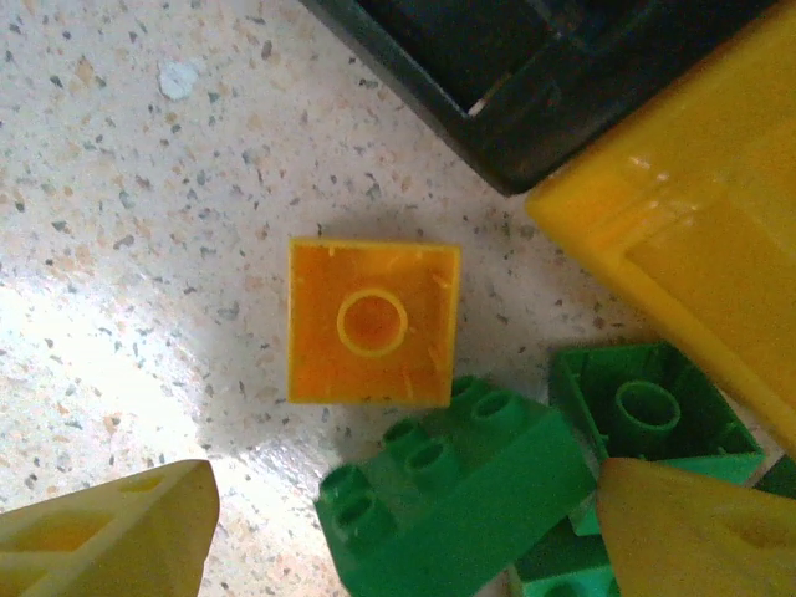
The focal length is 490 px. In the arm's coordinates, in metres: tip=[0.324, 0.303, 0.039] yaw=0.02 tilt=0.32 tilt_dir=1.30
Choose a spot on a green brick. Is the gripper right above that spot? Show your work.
Green brick: at (454, 478)
Where the gripper would land: (407, 484)
Offset right in the image ≈ 0.008 m
Offset up in the image ≈ 0.004 m
Image right, in the arm's axes = (cos(yaw), sin(yaw)) = (cos(0.02), sin(0.02)) = (1.000, 0.020)
Image up, in the arm's axes = (-sin(yaw), cos(yaw)) = (-0.020, 1.000)
Move = offset right * image right + offset up * image up = 0.008 * (1.000, 0.020) + 0.004 * (-0.020, 1.000) = (0.008, 0.004) m
Target = tip + move = (0.324, 0.303) + (0.008, 0.004) = (0.332, 0.307) m
Distance to move = sqrt(0.008^2 + 0.004^2) = 0.009 m
Lined up (within 0.02 m)? 0.009 < 0.02, so yes
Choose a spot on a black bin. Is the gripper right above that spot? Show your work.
Black bin: at (560, 87)
Where the gripper would land: (407, 484)
Offset right in the image ≈ 0.020 m
Offset up in the image ≈ 0.067 m
Image right, in the arm's axes = (cos(yaw), sin(yaw)) = (cos(0.02), sin(0.02)) = (1.000, 0.020)
Image up, in the arm's axes = (-sin(yaw), cos(yaw)) = (-0.020, 1.000)
Move = offset right * image right + offset up * image up = 0.020 * (1.000, 0.020) + 0.067 * (-0.020, 1.000) = (0.019, 0.067) m
Target = tip + move = (0.324, 0.303) + (0.019, 0.067) = (0.343, 0.370) m
Distance to move = sqrt(0.019^2 + 0.067^2) = 0.070 m
Lined up (within 0.02 m)? 0.070 >= 0.02, so no
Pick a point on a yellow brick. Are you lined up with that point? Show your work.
Yellow brick: at (374, 323)
Where the gripper would land: (407, 484)
Offset right in the image ≈ -0.004 m
Offset up in the image ≈ 0.030 m
Image right, in the arm's axes = (cos(yaw), sin(yaw)) = (cos(0.02), sin(0.02)) = (1.000, 0.020)
Image up, in the arm's axes = (-sin(yaw), cos(yaw)) = (-0.020, 1.000)
Move = offset right * image right + offset up * image up = -0.004 * (1.000, 0.020) + 0.030 * (-0.020, 1.000) = (-0.005, 0.030) m
Target = tip + move = (0.324, 0.303) + (-0.005, 0.030) = (0.319, 0.333) m
Distance to move = sqrt((-0.005)^2 + 0.030^2) = 0.030 m
Lined up (within 0.02 m)? 0.030 >= 0.02, so no
